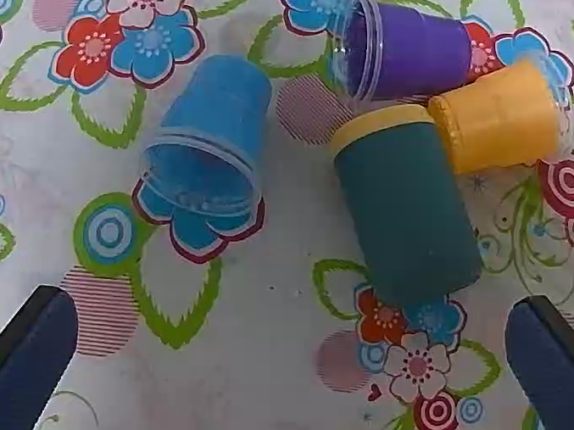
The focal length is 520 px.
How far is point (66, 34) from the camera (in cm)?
39.8
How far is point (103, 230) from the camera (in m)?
0.325
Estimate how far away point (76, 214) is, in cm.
33.0
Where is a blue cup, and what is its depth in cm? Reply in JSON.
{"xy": [205, 145], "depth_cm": 27.4}
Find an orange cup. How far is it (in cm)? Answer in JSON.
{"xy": [511, 119], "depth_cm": 29.8}
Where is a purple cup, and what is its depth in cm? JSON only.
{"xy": [389, 50], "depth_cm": 31.3}
